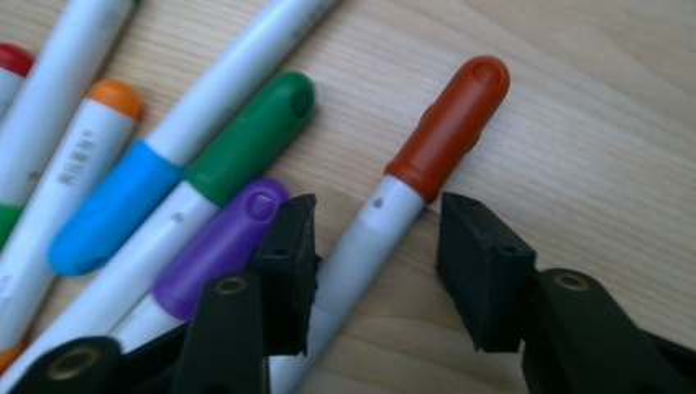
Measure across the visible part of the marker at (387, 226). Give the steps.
Physical size ≈ 1.4 cm
Edge pixels: (362, 209), (402, 237)
Size in the image = sqrt((402 - 362)^2 + (237 - 209)^2) = 49 px
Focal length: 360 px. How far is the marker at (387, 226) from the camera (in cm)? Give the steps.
Distance from the camera = focal length * physical size / size in the image = 360 * 1.4 / 49 = 10.3 cm
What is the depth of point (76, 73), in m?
0.12
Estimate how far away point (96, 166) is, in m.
0.11
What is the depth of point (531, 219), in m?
0.11
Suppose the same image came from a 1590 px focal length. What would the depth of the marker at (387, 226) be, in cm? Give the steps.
Distance from the camera = focal length * physical size / size in the image = 1590 * 1.4 / 49 = 45.4 cm
